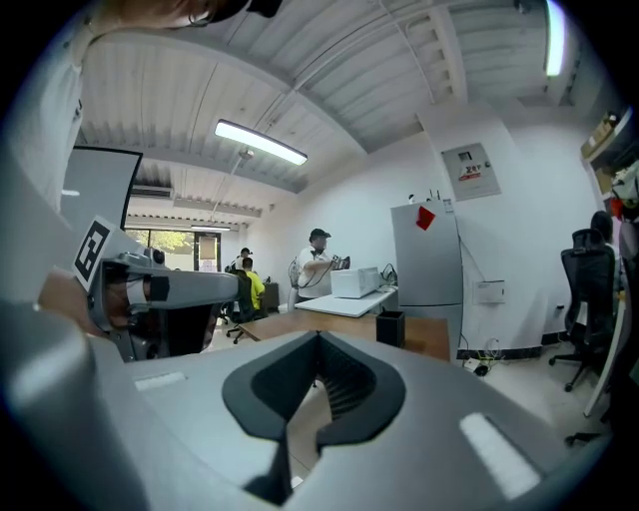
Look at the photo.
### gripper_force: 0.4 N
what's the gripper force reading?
0.4 N

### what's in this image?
A fisheye wrist-camera view of an office or lab room, with gripper jaws in the foreground, a few people, tables, a grey fridge and office chairs.

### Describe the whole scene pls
It's a white-walled room with a corrugated ceiling and strip lights, seen over a grey gripper with dark jaws. A person in a cap and light top stands by a table with a white box on it, and someone in a bright yellow top is further back near the windows. A grey fridge stands by the wall, with black office chairs and shelving on the right.

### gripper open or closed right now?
Open

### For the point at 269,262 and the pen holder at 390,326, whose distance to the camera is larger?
From the camera's viewpoint, the farther of the point at 269,262 and the pen holder at 390,326 is the point at 269,262.

